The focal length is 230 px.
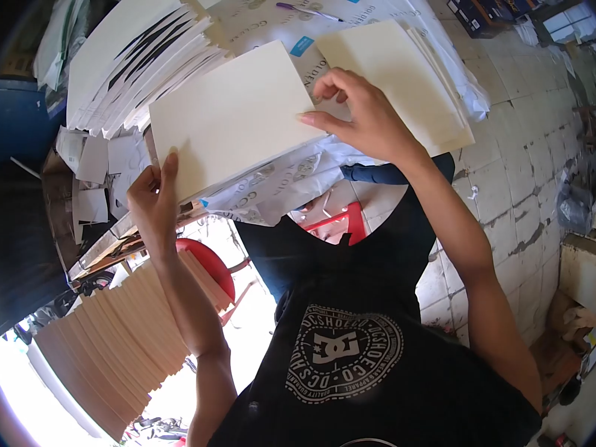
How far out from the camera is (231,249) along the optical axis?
1.11m

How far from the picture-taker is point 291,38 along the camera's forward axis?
32.1 cm

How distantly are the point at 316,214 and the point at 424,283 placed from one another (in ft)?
2.29

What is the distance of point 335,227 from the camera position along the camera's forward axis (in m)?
1.04

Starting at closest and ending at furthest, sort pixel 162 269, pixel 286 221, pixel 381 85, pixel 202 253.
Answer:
pixel 162 269 < pixel 381 85 < pixel 286 221 < pixel 202 253

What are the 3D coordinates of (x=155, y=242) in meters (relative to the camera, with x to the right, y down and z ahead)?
(-0.172, 0.023, 0.236)

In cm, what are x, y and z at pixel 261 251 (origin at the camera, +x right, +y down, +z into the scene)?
(-8.3, 6.4, 51.1)

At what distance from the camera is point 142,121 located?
33.0 centimetres

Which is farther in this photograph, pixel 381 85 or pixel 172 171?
pixel 381 85

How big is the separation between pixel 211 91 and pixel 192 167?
0.10 m

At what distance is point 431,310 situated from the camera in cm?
109.4

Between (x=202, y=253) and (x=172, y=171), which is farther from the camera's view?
(x=202, y=253)

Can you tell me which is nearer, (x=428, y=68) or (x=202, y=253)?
(x=428, y=68)

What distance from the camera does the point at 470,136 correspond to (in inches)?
11.64

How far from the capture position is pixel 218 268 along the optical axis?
25.06 inches

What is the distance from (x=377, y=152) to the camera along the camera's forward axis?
220 mm

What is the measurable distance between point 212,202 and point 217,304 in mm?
316

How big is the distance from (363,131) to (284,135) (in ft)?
0.30

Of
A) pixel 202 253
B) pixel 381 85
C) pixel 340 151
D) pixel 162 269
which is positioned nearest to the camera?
pixel 162 269

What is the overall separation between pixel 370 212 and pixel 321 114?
0.85m

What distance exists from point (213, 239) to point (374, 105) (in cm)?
108.6

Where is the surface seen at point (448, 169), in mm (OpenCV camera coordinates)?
(389, -140, 487)

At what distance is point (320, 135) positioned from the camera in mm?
246
